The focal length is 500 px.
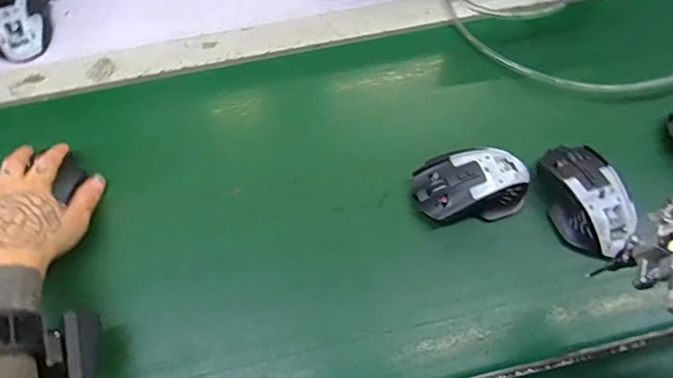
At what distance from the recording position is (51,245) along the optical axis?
434mm

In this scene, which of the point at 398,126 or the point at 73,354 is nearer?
the point at 73,354

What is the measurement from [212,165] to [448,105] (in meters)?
0.270

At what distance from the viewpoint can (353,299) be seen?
1.482 feet

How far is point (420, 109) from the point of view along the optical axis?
0.554 meters

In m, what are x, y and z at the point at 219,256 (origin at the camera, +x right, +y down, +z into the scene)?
(-0.114, 0.066, 0.486)

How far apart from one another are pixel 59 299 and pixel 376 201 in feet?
1.005

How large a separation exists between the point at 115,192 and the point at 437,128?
0.349m

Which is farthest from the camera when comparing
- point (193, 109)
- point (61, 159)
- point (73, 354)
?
point (193, 109)

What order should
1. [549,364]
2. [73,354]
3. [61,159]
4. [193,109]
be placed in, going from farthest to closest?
1. [193,109]
2. [61,159]
3. [549,364]
4. [73,354]

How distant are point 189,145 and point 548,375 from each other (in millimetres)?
415

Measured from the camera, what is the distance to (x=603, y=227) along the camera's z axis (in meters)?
0.457

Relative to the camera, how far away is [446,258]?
46.8 centimetres

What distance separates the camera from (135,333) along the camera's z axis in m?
0.444

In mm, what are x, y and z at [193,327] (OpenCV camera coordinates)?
(-129, 125, 449)

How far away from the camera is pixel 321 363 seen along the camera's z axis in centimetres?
43.0

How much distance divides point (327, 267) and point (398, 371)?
0.367 ft

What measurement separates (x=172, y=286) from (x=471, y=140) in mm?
344

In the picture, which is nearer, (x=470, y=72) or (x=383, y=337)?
(x=383, y=337)

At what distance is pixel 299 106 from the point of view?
1.818 ft

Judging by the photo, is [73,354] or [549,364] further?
[549,364]

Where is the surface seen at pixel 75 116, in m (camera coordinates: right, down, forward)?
(-0.296, -0.082, 0.564)

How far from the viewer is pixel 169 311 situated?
1.498 ft
